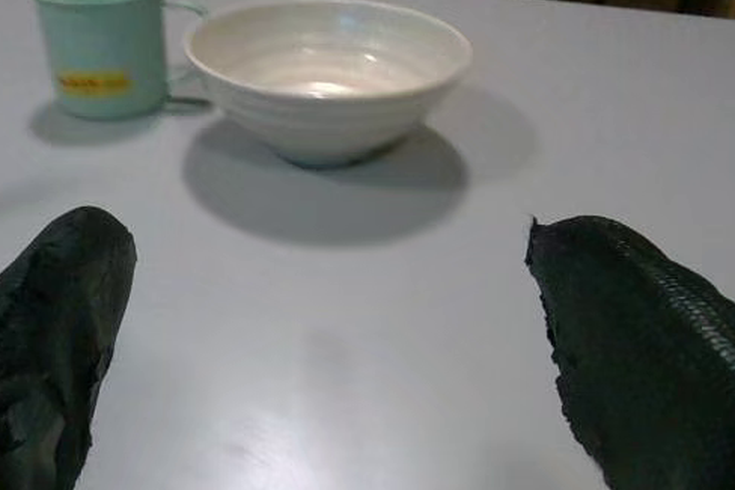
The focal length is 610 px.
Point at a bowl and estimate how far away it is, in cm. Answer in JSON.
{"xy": [327, 74], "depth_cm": 41.0}
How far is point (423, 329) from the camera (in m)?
0.26
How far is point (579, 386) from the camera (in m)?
0.09
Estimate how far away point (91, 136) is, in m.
0.39
